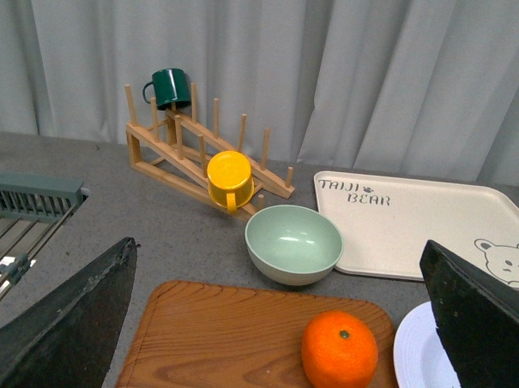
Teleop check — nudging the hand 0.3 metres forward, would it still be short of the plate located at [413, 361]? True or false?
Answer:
false
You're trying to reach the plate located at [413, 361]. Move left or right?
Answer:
right
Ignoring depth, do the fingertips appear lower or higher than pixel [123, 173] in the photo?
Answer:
lower
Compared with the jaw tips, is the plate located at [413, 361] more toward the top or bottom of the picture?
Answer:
bottom
